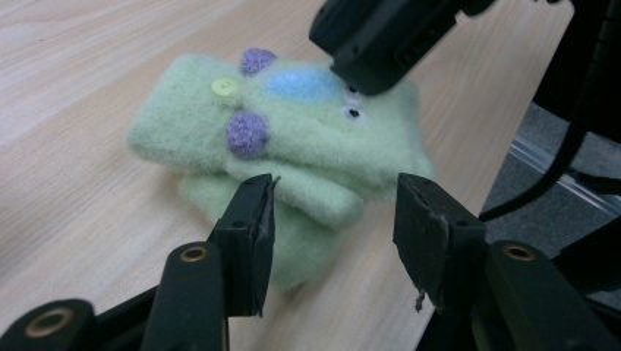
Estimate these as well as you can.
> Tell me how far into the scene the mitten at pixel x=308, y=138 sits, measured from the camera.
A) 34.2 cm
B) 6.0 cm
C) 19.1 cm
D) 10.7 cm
D)
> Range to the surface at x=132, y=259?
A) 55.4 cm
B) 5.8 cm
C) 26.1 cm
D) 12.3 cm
D)
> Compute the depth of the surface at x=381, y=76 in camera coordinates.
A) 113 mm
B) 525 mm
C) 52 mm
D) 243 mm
A)
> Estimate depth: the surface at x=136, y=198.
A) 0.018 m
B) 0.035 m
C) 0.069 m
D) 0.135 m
D)
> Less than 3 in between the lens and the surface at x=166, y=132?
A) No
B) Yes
A)
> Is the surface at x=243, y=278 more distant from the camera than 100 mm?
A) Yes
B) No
B)
